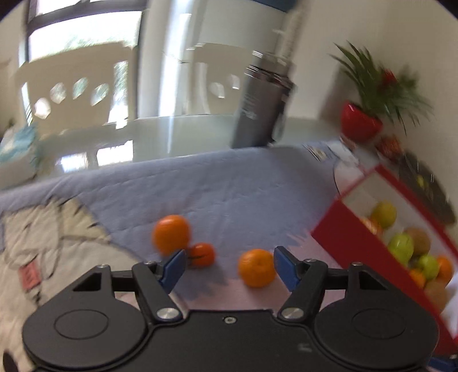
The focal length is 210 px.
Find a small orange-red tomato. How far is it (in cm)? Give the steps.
Location: (201, 255)
Edge pixels: (198, 243), (204, 267)
Apparent size = sqrt((204 - 198)^2 + (267 - 243)^2) = 25 px
Actual size: about 2.3 cm
Depth = focal length * actual size / apparent size = 210 * 2.3 / 25 = 19.3 cm
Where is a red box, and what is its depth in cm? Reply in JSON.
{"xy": [341, 233], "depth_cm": 21.8}
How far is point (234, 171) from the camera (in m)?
0.298
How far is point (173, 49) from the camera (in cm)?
95.2
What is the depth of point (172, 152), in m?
0.353
